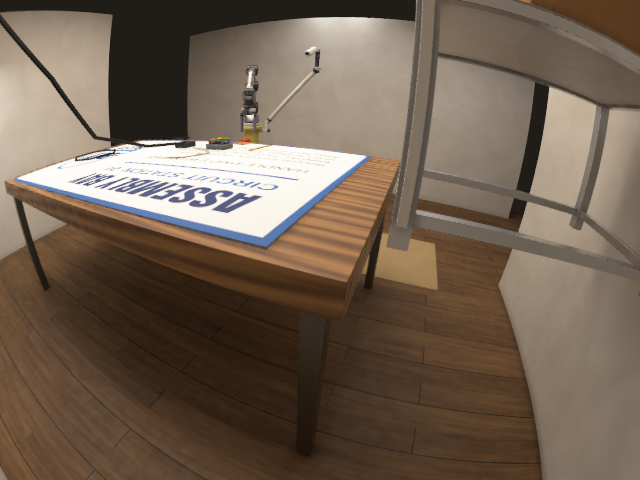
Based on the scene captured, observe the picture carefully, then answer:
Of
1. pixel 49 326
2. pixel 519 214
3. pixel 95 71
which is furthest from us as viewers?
pixel 519 214

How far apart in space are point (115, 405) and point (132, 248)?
81.7 cm

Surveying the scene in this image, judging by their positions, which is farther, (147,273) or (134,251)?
(147,273)

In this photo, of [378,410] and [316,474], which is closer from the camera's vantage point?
[316,474]

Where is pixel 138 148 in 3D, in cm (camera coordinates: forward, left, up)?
(152.0, 116.3, 58.6)

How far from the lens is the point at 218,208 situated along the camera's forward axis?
625 mm

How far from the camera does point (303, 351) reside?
0.557 meters

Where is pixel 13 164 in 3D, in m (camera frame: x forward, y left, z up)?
(1.487, 2.837, 0.699)

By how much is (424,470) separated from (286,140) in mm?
3995

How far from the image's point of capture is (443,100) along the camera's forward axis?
3040mm

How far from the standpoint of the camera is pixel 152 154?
4.232 feet

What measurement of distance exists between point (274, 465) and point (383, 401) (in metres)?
0.510

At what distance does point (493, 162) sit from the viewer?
312.2 cm

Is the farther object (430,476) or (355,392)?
(355,392)

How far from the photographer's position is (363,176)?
102.4 centimetres

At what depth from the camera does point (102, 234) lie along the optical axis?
23.86 inches

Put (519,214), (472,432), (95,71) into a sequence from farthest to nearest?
(519,214) → (95,71) → (472,432)

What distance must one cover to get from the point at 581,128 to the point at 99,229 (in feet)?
6.380

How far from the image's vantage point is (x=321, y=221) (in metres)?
0.609

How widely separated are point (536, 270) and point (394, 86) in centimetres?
282.9

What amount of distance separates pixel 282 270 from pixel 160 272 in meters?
1.649

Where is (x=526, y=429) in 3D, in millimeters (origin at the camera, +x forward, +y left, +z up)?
(820, -894, -820)

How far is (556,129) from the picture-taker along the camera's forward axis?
1.169 m
